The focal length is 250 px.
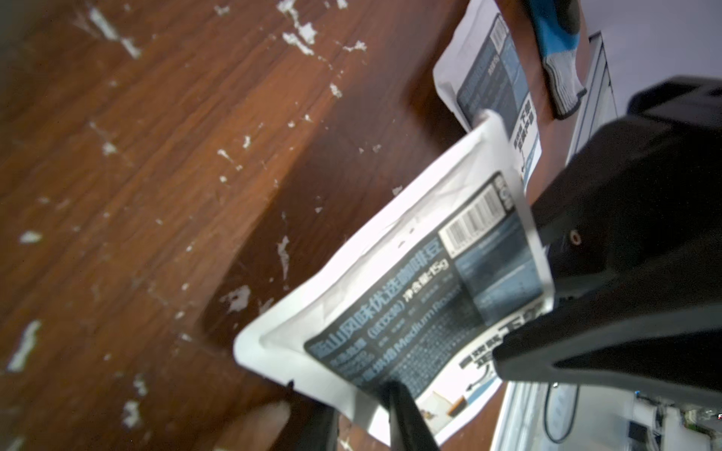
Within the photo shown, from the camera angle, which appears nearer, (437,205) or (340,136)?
(437,205)

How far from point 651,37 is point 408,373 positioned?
1.744 ft

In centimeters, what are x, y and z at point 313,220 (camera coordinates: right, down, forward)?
(-1.8, -0.8, 9.4)

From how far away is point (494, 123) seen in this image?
70mm

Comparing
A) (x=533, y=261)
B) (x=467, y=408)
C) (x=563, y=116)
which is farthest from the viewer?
(x=563, y=116)

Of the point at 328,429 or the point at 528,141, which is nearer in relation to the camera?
the point at 328,429

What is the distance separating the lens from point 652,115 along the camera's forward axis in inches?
3.34

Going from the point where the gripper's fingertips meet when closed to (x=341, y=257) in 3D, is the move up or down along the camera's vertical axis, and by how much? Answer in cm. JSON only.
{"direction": "up", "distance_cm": 4.7}

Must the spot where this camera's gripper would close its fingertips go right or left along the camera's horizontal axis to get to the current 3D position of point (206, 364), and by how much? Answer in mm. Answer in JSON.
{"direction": "left", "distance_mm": 45}

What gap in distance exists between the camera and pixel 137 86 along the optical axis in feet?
0.215

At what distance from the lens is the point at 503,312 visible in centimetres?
9.5

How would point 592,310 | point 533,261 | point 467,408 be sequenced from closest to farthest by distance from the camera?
point 592,310, point 533,261, point 467,408

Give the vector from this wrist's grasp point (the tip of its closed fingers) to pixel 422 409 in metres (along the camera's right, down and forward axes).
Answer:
(0.024, 0.011, 0.005)

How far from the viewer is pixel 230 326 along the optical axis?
3.03 inches

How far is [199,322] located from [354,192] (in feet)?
0.224

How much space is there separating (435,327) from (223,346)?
67 mm

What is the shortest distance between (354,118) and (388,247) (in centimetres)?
6.2

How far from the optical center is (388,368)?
84mm

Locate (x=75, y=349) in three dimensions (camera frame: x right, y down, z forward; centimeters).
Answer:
(-6.6, 2.2, 5.8)

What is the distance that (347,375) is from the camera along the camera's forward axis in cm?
7.9

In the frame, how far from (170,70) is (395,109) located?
8.6 cm

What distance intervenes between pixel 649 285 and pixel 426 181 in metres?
0.059

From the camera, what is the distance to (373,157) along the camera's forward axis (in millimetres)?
112

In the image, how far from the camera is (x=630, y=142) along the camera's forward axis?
0.083 m

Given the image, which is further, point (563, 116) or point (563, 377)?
point (563, 116)

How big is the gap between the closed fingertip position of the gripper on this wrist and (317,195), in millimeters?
69

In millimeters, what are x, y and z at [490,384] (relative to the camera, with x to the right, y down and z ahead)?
(57, 58, 112)
